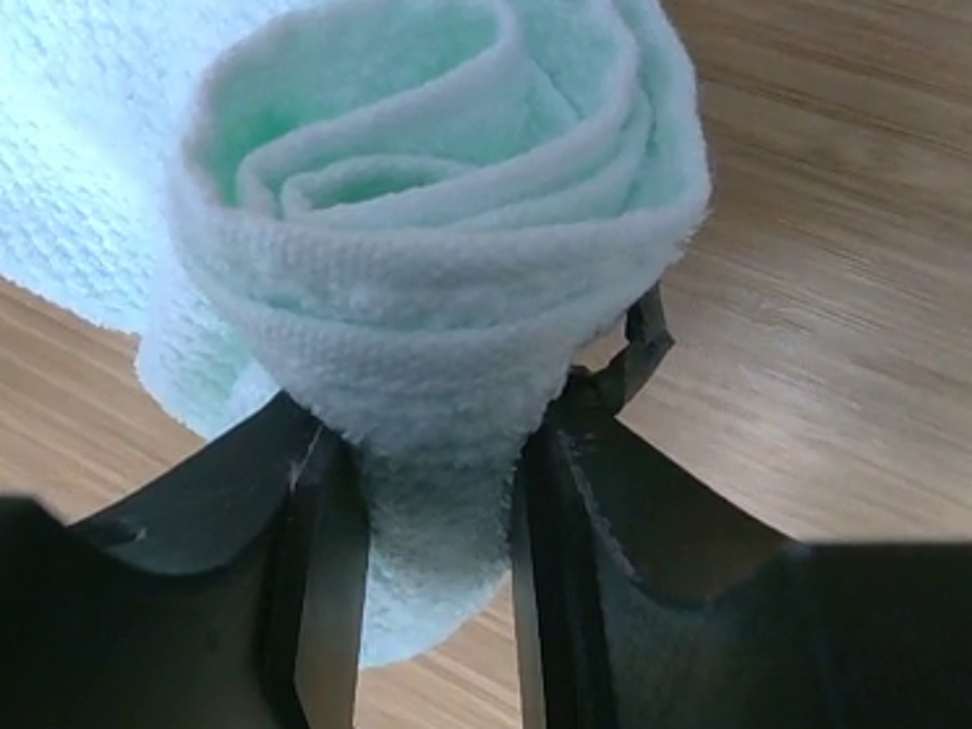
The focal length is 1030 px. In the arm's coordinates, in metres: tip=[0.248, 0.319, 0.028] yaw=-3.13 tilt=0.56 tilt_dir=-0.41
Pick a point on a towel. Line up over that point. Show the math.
Towel: at (288, 152)
Where the gripper would land: (491, 286)
Gap right in the image ~ -0.009 m
Gap up in the image ~ 0.042 m
Image right, in the arm's axes = (cos(yaw), sin(yaw)) = (cos(-3.13), sin(-3.13)) = (-1.000, -0.012)
Image up, in the arm's axes = (-sin(yaw), cos(yaw)) = (0.012, -1.000)
Move = gap right * image right + gap up * image up = -0.009 * (-1.000, -0.012) + 0.042 * (0.012, -1.000) = (0.010, -0.042) m
Goal = tip + move = (0.248, 0.319) + (0.010, -0.042) = (0.258, 0.277) m
Length of the move = sqrt(0.010**2 + (-0.042)**2) = 0.043 m
Lined up already (within 0.02 m)? 0.043 >= 0.02, so no
